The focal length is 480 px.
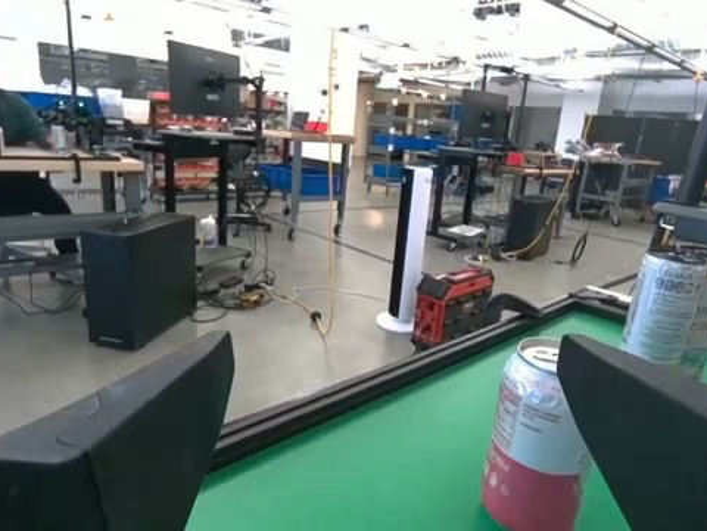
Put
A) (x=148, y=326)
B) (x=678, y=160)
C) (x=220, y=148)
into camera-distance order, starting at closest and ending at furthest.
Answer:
(x=148, y=326), (x=220, y=148), (x=678, y=160)

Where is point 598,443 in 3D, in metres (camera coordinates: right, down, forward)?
(0.048, 0.034, 0.091)

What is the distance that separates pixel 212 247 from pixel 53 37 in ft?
8.72

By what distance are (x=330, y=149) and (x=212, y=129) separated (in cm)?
83.5

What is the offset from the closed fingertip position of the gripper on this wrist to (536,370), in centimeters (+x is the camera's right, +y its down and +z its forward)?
(10.0, 4.4, 17.7)

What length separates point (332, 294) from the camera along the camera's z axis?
290.9 centimetres

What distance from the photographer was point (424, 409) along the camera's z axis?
44.0cm

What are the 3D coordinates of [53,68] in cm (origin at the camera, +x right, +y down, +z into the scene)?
(-269.5, -176.8, 426.9)

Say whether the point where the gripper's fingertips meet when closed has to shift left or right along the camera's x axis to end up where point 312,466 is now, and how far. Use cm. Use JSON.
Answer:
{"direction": "left", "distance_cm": 4.1}

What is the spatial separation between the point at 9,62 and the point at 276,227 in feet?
8.95

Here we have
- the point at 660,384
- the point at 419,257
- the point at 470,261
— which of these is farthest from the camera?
the point at 470,261

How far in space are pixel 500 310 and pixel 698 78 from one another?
17.609 feet

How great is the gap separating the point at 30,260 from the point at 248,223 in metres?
1.57

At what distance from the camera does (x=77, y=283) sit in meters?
2.74

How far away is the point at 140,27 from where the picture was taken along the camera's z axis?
4.43 metres

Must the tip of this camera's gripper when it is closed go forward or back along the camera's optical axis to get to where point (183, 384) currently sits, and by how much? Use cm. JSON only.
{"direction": "back", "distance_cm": 2.9}

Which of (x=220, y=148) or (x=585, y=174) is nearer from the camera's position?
(x=220, y=148)

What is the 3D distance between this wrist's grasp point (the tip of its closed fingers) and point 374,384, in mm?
356

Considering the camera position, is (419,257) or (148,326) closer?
(148,326)

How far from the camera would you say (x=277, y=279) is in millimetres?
3092

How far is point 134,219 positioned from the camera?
2.24 m

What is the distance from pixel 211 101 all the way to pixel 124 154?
1.991 feet

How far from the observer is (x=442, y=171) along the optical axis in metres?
3.81

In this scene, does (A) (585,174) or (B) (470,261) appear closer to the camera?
(B) (470,261)

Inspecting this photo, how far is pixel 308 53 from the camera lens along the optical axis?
15.493 ft

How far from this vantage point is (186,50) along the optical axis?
2.68 meters

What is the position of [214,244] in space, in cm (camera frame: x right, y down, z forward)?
(-97.3, -14.9, 333.9)
